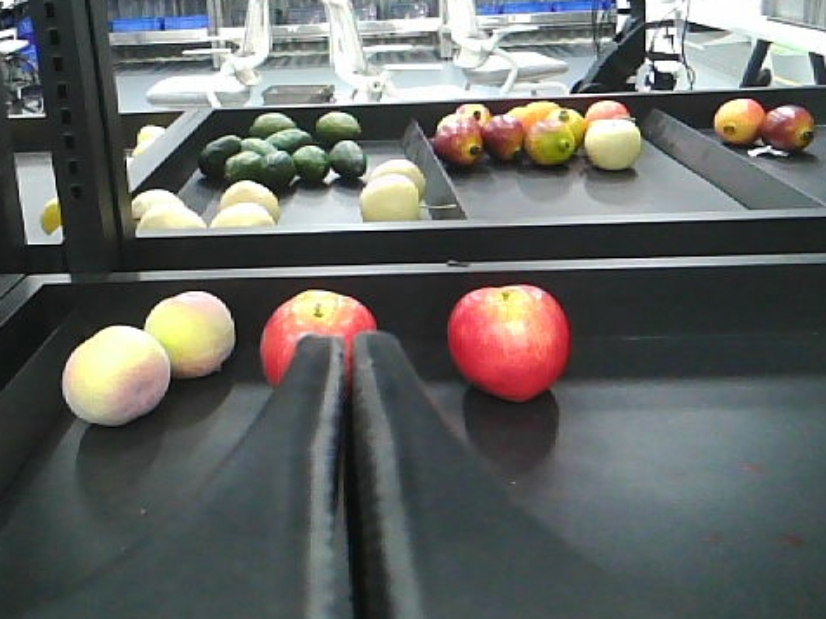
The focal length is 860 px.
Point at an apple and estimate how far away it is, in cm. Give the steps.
Position in the image: (509, 332)
Endpoints: (448, 343), (570, 343)
Size in the image = 570 - 448 = 122 px
Actual size ≈ 9.7 cm
Distance = focal length · actual size / size in the image = 860 · 9.7 / 122 = 68.4 cm
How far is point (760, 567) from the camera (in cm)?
50.8
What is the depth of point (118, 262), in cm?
88.5
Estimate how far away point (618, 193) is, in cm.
122.9
